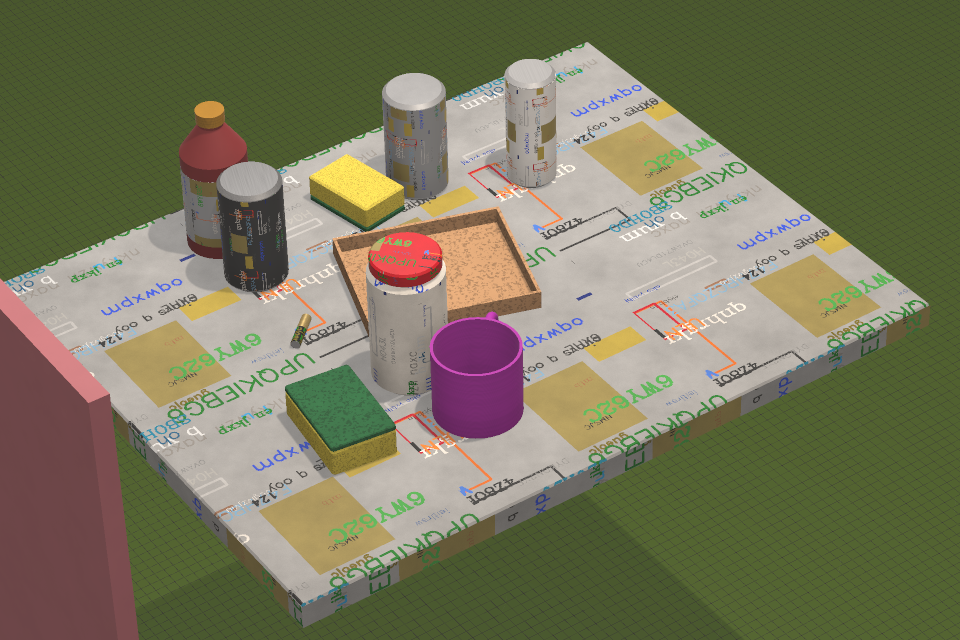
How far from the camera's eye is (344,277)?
132.14 inches

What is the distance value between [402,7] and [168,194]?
1.915 feet

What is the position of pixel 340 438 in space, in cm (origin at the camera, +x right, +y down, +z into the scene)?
(-13.2, 11.2, 311.2)

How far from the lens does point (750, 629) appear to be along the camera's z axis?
405.7cm

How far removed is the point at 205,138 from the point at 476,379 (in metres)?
0.415

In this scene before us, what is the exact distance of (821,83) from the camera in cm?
496.8

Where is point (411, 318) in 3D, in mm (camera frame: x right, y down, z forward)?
(-65, -1, 3148)

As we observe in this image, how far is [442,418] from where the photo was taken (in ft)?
10.392

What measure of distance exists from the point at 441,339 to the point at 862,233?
5.303ft

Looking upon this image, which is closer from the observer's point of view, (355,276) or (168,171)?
(355,276)

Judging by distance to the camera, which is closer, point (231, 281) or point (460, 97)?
point (231, 281)

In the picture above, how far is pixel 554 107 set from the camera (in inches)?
134.91

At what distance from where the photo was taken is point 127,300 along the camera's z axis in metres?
3.341

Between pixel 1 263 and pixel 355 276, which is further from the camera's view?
pixel 1 263

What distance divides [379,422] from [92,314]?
1.210 feet

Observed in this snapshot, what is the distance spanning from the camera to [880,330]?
328.5 centimetres

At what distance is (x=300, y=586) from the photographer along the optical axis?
9.867 ft
